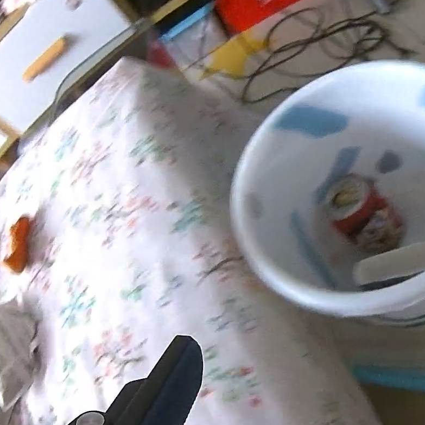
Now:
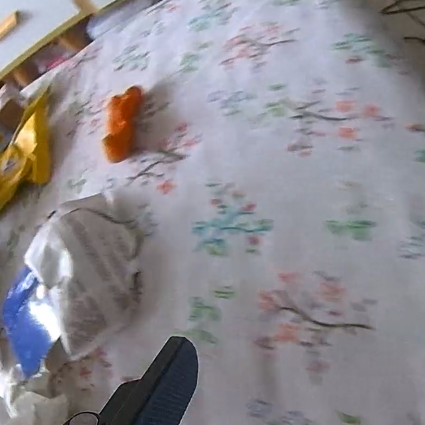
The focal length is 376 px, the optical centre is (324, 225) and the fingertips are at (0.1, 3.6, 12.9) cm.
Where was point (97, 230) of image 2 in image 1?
[10, 323]
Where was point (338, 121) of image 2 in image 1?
[128, 215]
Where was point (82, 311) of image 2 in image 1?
[6, 378]
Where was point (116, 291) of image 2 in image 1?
[24, 362]
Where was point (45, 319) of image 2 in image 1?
out of view
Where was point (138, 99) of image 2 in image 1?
[26, 224]
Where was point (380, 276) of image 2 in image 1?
[148, 322]
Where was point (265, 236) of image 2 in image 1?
[93, 308]
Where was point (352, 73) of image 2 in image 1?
[137, 174]
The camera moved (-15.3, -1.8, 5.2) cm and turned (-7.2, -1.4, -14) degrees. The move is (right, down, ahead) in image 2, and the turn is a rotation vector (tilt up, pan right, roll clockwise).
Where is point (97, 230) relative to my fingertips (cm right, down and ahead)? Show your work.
In image 1: (10, 323)
Lens distortion: too large to triangulate
Estimated depth ≈ 21.4 cm
Right of the camera ≈ -14.8 cm
Down from the camera ≈ 0.3 cm
Offset = (right, down, depth) - fingertips = (-14.8, 0.3, 21.4) - (0.1, 3.6, 12.9) = (-14.9, -3.3, 8.5) cm
Between the fingers? no
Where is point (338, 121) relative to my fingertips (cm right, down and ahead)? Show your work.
In image 1: (128, 215)
Lens distortion: too large to triangulate
Estimated depth ≈ 23.0 cm
Right of the camera = (x - centre x) * depth / focal length = (338 - 324) * 23.0 / 376 = 0.9 cm
Down from the camera = (y - centre y) * depth / focal length = (121 - 225) * 23.0 / 376 = -6.4 cm
Offset = (right, down, depth) - fingertips = (0.9, -6.4, 23.0) - (0.1, 3.6, 12.9) = (0.8, -10.0, 10.1) cm
Between the fingers? no
